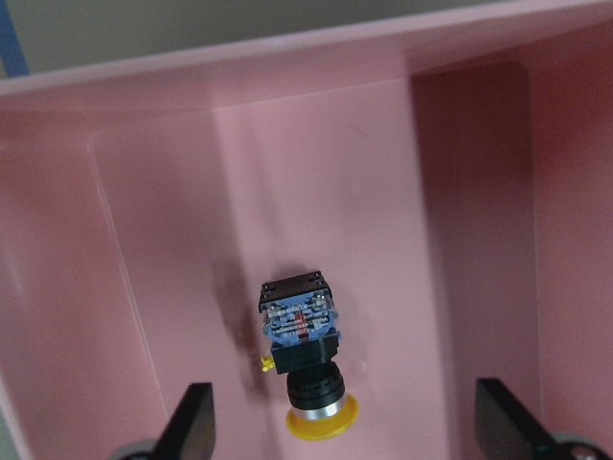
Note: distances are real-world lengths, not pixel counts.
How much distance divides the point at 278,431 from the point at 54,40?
0.735 ft

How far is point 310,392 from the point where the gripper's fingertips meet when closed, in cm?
5.1

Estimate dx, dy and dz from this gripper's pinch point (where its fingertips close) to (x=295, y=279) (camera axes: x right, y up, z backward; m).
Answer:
(-0.018, 0.035, -0.054)

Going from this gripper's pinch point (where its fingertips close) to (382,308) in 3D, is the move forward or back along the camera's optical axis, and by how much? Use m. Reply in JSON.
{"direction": "forward", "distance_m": 0.077}

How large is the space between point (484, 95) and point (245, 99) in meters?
0.116

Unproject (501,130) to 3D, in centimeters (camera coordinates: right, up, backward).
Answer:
(9.7, 5.0, -22.2)

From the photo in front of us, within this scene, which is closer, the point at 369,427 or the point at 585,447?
the point at 585,447

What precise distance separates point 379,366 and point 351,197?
9.6cm

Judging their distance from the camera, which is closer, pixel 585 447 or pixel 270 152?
pixel 585 447

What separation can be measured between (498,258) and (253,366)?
14.3cm

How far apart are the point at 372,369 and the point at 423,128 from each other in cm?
13.1

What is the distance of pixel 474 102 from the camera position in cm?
21.7

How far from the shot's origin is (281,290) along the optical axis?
20.8cm

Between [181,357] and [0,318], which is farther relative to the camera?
[181,357]

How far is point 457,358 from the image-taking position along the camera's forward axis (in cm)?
25.0

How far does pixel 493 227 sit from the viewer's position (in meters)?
0.234

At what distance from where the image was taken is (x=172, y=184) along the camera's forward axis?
0.692 ft

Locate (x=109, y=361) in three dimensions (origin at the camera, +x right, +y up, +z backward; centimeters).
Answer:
(-8.8, -5.8, -19.8)

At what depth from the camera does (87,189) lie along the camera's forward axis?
0.667 ft

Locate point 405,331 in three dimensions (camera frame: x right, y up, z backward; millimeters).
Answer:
(53, -54, -242)

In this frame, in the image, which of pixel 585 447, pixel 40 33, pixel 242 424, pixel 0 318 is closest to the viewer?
pixel 585 447

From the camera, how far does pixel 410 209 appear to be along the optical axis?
0.743 feet

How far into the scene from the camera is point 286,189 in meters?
0.218

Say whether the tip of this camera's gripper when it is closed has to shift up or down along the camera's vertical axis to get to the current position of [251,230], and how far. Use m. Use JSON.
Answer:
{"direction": "up", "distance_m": 0.058}

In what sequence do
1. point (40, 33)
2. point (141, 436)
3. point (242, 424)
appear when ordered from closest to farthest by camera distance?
point (40, 33) < point (141, 436) < point (242, 424)

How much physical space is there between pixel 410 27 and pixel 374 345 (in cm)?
17.5

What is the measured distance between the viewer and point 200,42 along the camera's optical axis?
0.200 meters
